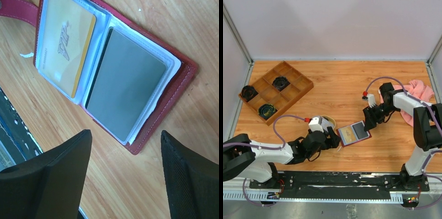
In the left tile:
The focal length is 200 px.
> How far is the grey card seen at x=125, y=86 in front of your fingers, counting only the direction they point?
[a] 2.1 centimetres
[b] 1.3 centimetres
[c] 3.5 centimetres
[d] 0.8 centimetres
[c] 3.5 centimetres
